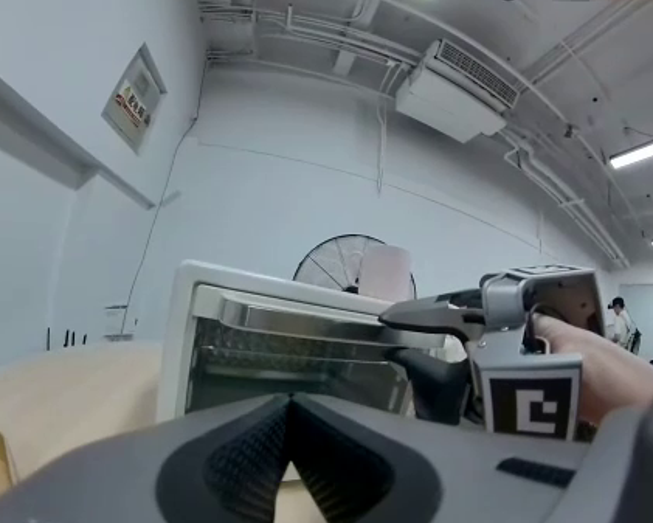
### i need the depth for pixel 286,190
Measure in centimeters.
Relative to the camera, pixel 286,190 sits at a depth of 181.7 cm.

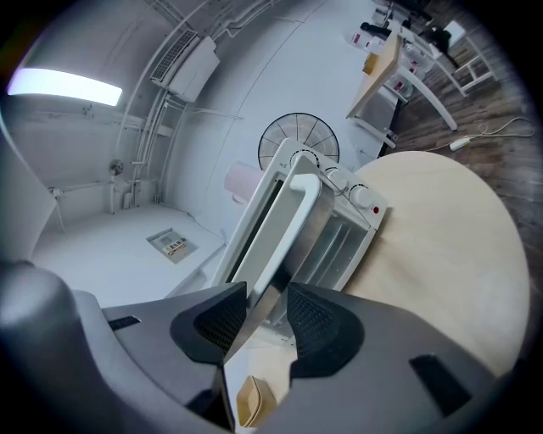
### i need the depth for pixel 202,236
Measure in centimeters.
Relative to the camera, pixel 202,236 sits at a depth of 173.3 cm.

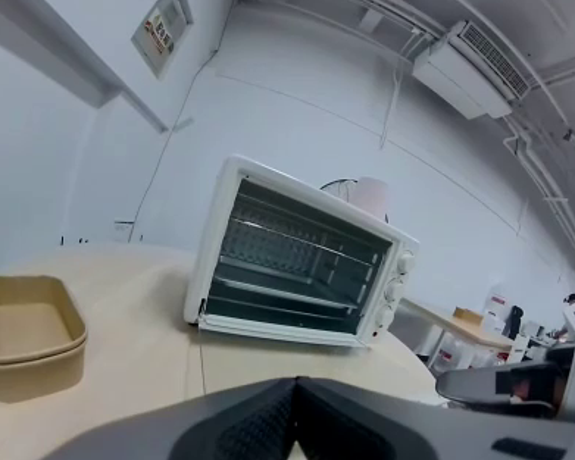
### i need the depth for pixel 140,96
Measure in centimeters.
Relative to the camera, pixel 140,96 sits at a depth of 113.5 cm.

